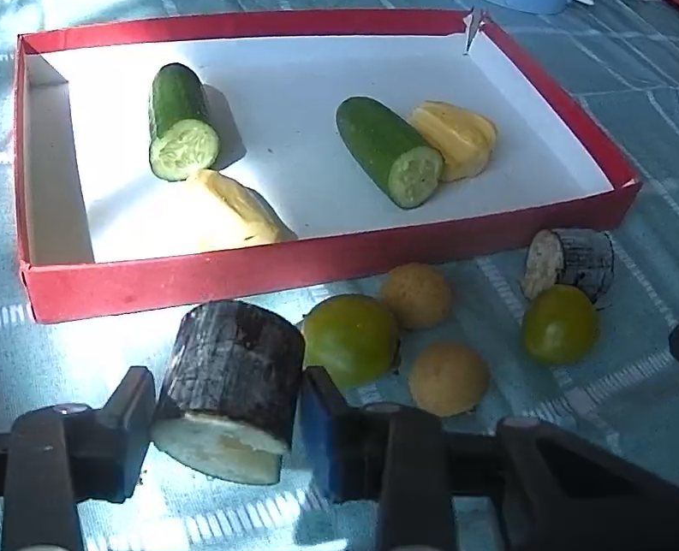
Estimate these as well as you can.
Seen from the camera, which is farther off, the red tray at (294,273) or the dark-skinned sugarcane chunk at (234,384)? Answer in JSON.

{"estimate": "red tray"}

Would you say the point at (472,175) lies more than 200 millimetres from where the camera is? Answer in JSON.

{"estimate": true}

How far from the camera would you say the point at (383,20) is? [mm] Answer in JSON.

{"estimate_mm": 404}

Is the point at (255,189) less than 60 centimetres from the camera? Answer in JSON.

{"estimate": true}

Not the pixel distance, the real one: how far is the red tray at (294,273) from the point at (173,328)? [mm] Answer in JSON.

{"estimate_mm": 54}

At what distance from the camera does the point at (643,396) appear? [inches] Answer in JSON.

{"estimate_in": 11}

